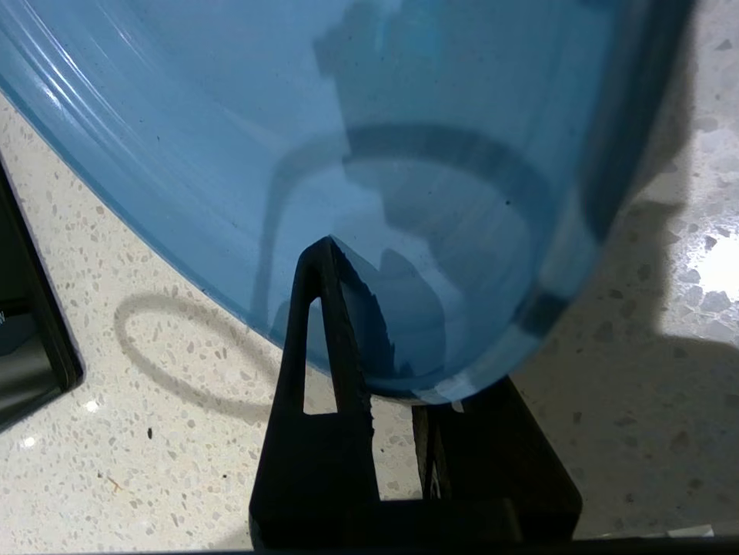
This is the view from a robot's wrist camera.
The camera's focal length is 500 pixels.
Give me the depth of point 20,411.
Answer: Around 219 mm
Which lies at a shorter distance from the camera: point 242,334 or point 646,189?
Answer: Point 646,189
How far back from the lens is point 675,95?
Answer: Around 100 mm
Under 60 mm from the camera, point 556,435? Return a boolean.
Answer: False
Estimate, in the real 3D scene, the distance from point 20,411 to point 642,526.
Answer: Around 246 mm
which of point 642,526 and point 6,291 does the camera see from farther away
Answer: Point 6,291
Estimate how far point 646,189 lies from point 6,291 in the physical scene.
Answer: Around 247 mm
